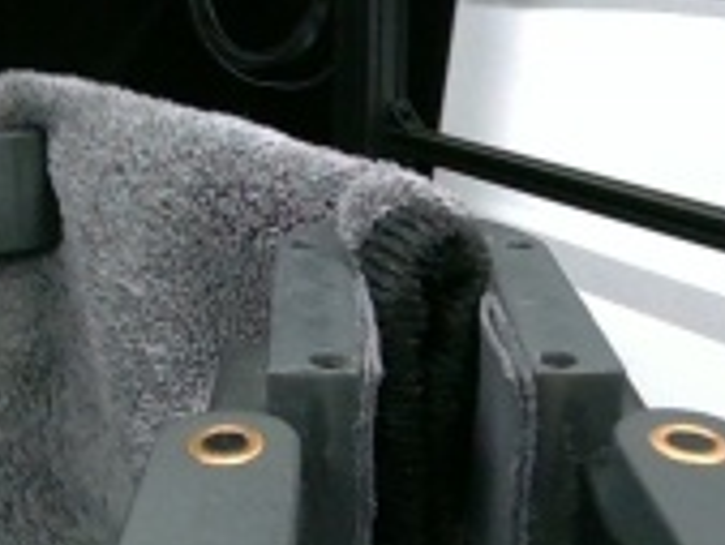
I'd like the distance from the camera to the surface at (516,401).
8.3 cm or so.
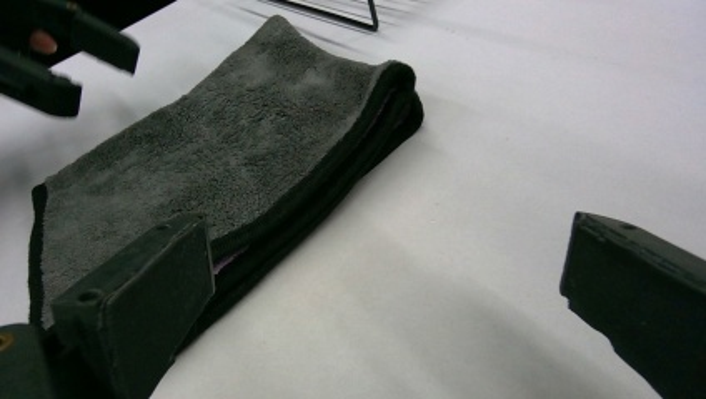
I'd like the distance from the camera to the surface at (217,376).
14.2 cm or so.
